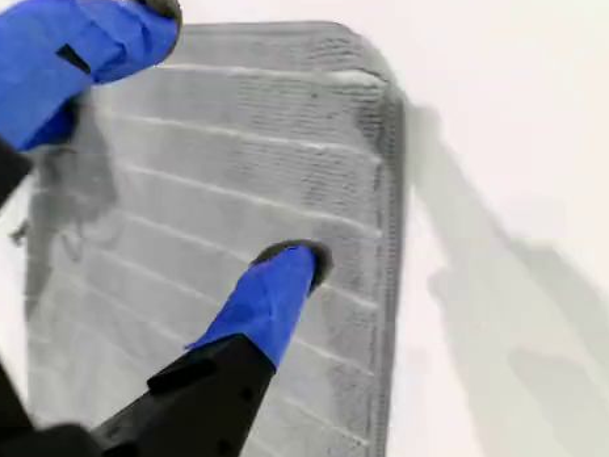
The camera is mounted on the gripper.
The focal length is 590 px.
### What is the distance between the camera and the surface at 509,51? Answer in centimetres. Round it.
Roughly 16 cm.

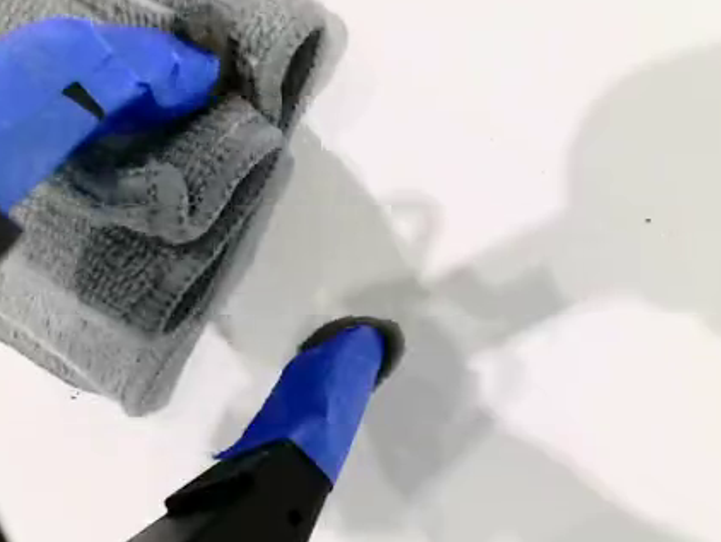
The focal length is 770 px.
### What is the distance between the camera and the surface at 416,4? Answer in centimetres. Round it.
Roughly 14 cm.

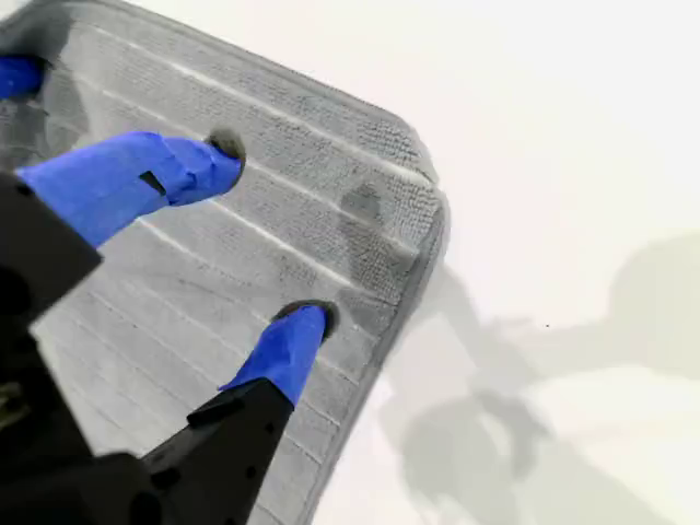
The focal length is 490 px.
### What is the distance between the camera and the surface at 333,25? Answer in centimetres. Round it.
Roughly 17 cm.

